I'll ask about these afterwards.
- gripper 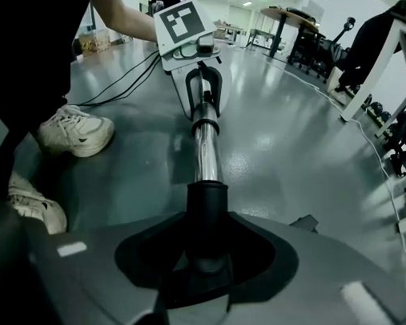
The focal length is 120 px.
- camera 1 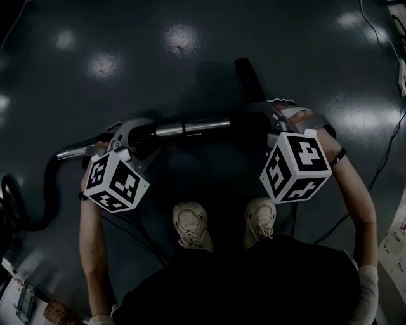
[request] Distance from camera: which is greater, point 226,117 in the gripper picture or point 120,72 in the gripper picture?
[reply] Point 120,72 in the gripper picture.
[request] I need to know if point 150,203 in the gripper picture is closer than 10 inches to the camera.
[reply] Yes.
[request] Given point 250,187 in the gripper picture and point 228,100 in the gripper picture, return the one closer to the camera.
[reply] Point 250,187 in the gripper picture.
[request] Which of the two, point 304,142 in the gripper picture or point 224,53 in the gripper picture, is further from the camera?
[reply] Point 224,53 in the gripper picture.
